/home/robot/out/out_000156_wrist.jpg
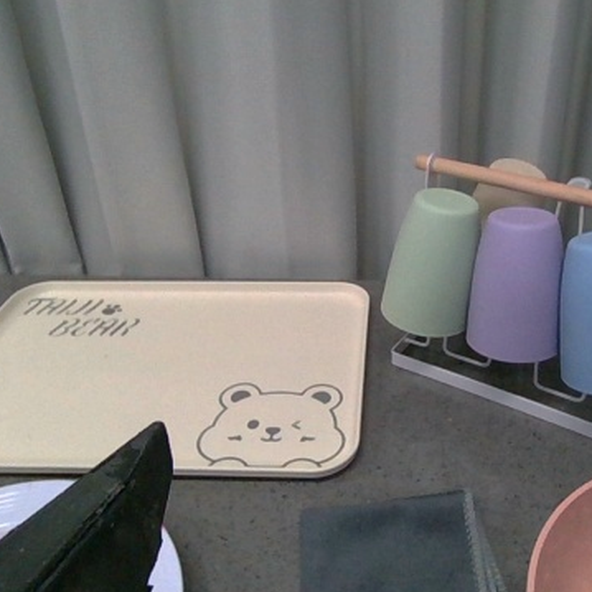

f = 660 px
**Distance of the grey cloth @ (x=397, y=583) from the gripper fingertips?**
Roughly 342 millimetres.

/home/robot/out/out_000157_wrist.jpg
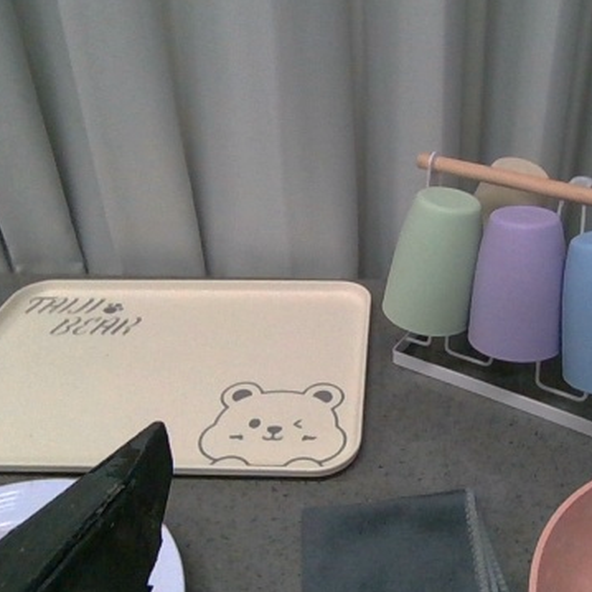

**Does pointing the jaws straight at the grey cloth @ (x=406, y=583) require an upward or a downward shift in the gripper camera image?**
I'd say down.

